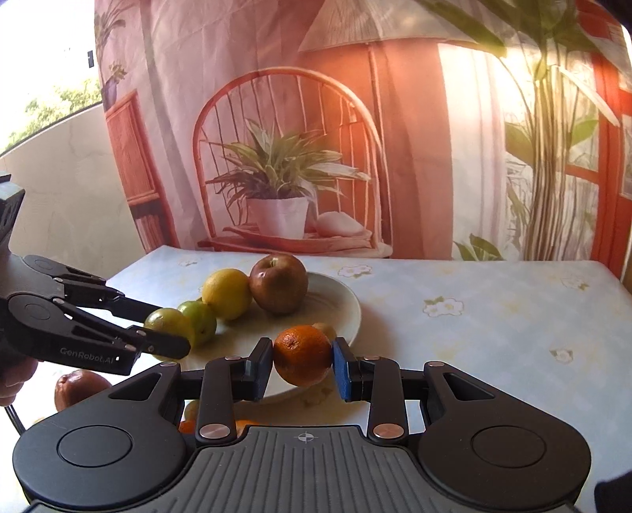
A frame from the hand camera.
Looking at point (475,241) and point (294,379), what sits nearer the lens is point (294,379).
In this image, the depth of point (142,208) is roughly 30 inches.
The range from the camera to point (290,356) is 5 inches.
